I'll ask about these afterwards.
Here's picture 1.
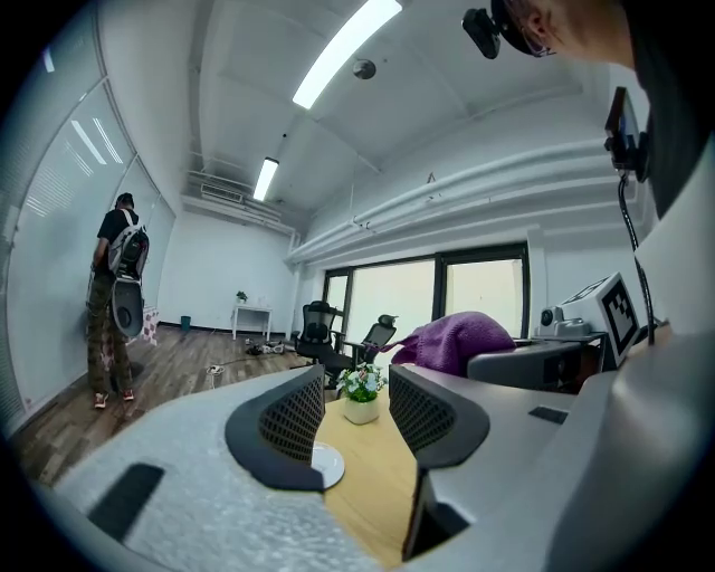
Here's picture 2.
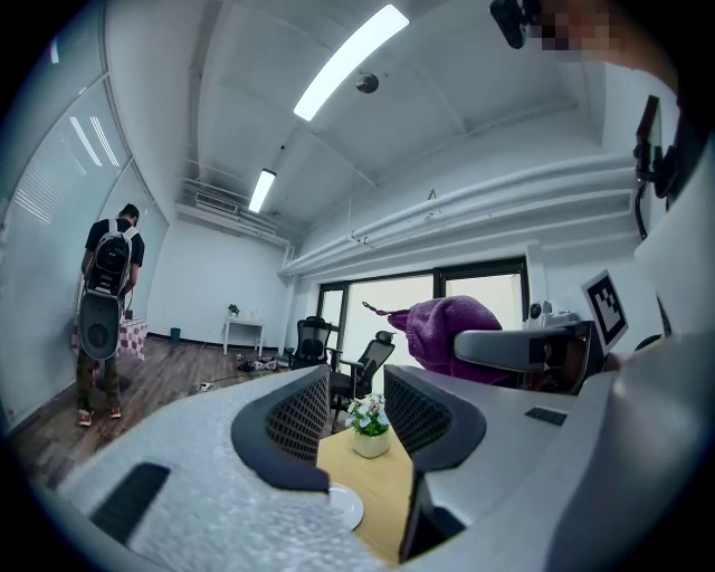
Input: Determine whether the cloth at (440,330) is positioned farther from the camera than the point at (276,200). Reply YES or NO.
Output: NO
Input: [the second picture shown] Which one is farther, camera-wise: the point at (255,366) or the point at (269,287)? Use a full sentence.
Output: Depth comparison of the point at (255,366) and the point at (269,287): the farther is the point at (269,287).
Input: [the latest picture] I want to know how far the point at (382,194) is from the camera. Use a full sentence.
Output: The point at (382,194) has a depth from the camera of 231 cm.
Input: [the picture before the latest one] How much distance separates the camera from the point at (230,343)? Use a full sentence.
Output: Looking through the camera, the point at (230,343) is about 278 cm away.
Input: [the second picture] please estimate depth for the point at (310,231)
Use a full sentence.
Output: Relative to the camera, the point at (310,231) sits at a depth of 401 cm.
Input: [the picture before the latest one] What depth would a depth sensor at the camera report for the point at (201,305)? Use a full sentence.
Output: The distance between the lens and the point at (201,305) is 299 cm.
